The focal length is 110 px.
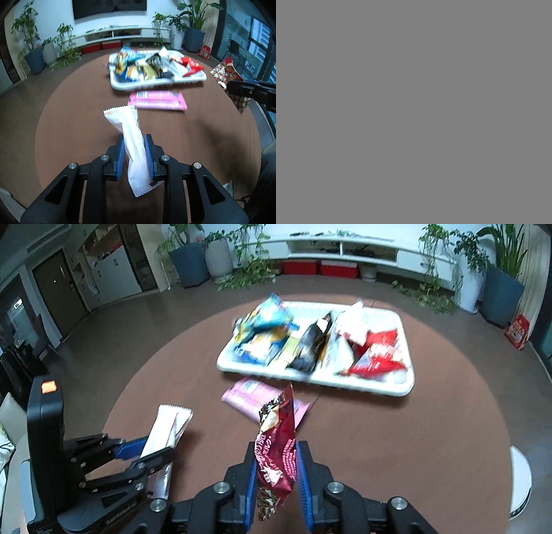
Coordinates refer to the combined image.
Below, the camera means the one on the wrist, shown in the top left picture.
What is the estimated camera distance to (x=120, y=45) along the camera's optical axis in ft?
5.87

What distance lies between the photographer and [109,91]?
0.28 m

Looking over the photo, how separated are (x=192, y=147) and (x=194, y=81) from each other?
195 mm

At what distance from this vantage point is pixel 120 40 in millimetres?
1725

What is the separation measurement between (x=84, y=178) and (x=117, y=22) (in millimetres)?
2177

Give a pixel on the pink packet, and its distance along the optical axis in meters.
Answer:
(158, 101), 0.230 meters

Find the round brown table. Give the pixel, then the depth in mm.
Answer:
[77,124], 210 mm

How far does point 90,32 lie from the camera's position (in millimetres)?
1392

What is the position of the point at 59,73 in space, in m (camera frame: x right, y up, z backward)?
(-1.219, 0.616, -1.332)

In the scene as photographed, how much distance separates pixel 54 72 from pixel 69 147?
1892 mm

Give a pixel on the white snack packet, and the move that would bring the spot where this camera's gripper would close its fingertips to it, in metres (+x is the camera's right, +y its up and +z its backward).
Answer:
(130, 136), offset (-0.005, 0.007, 0.012)

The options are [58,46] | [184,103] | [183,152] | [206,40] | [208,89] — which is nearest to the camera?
[183,152]

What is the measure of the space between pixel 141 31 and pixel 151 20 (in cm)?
32.2

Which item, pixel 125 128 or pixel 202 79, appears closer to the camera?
pixel 125 128

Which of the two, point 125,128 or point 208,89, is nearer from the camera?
point 125,128

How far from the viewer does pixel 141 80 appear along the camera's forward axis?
0.858 feet

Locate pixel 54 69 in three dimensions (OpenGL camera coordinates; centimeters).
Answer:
(-153.6, 80.5, -146.6)

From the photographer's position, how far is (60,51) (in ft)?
4.54

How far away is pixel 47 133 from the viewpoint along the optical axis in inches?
7.50

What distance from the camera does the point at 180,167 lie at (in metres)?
0.07
